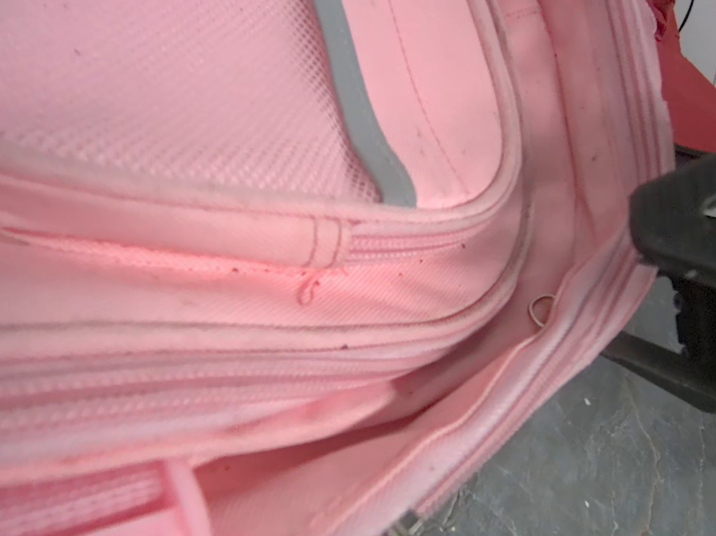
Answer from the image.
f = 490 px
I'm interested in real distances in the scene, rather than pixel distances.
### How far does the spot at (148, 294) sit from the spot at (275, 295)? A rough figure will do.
2 cm

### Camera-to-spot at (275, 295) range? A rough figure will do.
9 cm

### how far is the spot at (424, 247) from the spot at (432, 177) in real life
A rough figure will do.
2 cm

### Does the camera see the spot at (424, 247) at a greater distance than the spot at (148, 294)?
yes

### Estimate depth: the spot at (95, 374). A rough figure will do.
7 cm

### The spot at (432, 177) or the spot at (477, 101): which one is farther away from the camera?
the spot at (477, 101)

